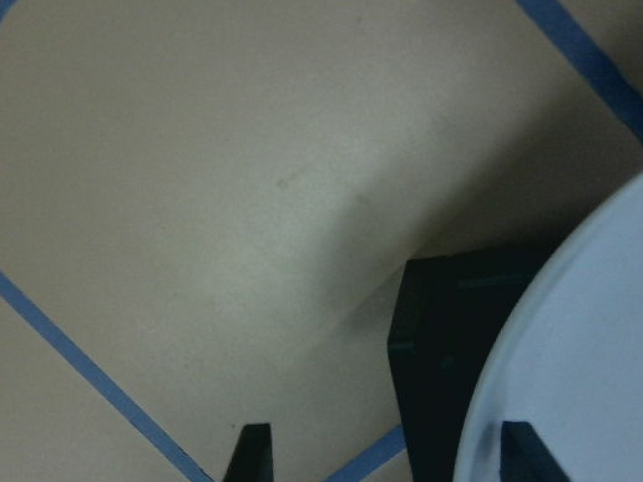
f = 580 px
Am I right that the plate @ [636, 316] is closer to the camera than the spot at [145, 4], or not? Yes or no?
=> yes
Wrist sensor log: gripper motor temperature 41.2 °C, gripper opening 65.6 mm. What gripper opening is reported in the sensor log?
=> The reported gripper opening is 65.6 mm.
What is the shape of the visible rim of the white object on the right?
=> The visible rim is a smooth, rounded curve.
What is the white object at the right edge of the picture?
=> A white plate
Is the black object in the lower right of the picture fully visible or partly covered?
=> The black object is partly covered by the white object in front of it.
